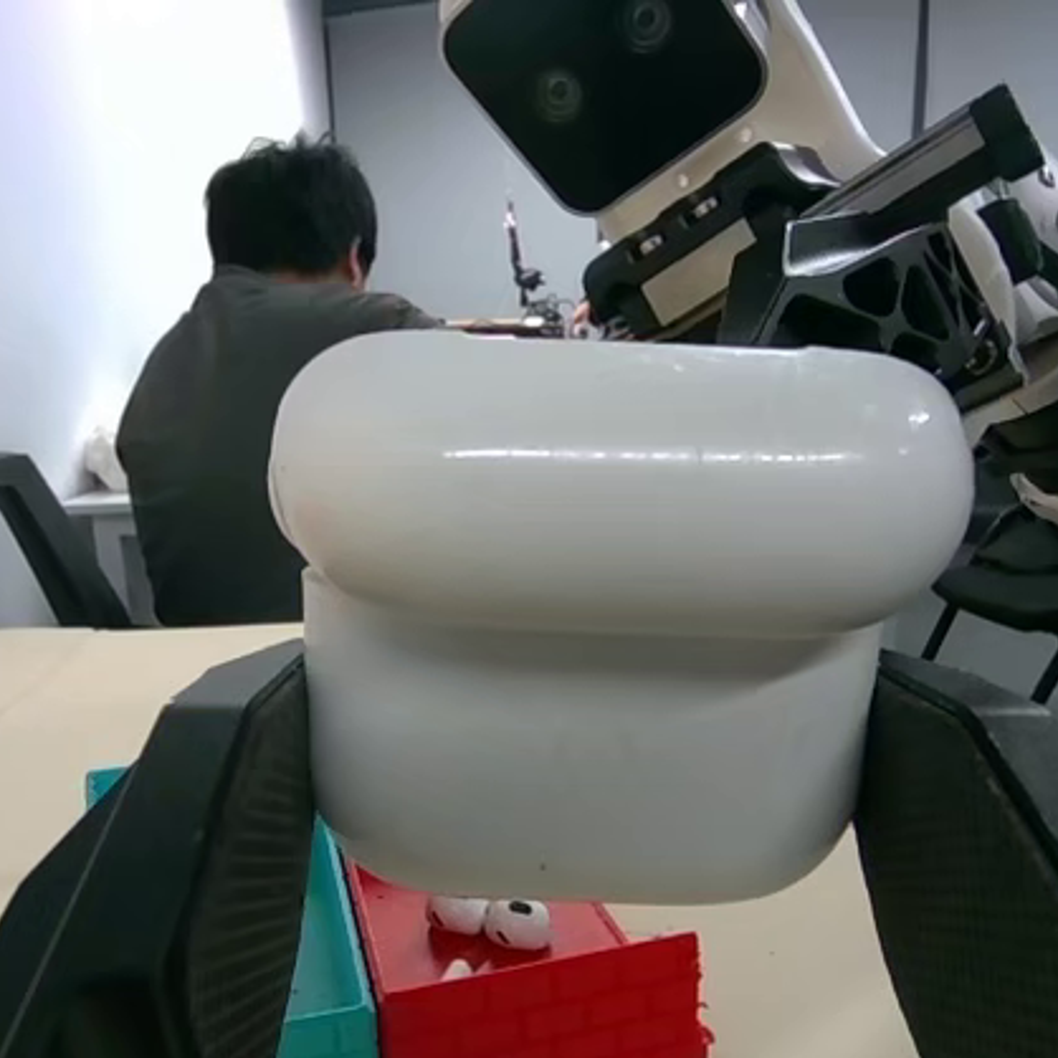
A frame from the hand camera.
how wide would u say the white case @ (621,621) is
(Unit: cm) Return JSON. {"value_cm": 5.0}
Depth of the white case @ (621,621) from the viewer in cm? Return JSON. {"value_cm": 8.0}
